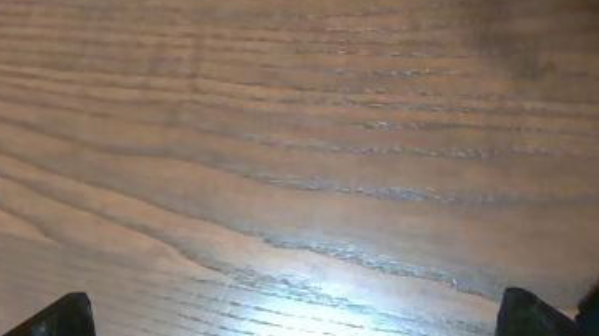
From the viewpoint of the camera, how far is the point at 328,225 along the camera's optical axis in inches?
8.93

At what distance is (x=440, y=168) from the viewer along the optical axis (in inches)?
8.25

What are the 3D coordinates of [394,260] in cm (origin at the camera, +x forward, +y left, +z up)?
(21.8, -3.8, -3.7)

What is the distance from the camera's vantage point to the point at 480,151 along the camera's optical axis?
204mm

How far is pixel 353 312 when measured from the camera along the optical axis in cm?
22.5

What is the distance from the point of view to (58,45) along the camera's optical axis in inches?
10.75

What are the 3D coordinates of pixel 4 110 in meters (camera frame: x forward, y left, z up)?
(0.288, 0.161, 0.032)

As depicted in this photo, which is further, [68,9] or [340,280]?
[68,9]

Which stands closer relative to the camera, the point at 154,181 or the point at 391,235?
the point at 391,235

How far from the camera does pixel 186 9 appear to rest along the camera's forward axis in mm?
246

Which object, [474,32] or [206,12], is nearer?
[474,32]

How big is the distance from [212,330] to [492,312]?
4.79 inches

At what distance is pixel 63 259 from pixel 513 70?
0.761 ft

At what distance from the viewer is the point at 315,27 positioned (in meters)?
0.224

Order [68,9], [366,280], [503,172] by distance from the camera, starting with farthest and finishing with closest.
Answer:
[68,9] → [366,280] → [503,172]

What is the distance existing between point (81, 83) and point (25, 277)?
4.30 inches

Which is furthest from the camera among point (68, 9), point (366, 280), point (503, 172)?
point (68, 9)

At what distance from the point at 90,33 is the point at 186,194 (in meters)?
0.097

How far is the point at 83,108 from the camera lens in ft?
0.883

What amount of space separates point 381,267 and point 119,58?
15.8cm

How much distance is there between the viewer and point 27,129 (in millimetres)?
283

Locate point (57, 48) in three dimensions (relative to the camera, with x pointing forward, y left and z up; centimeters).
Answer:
(27.4, 12.6, 6.2)

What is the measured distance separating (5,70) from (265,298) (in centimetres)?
18.9
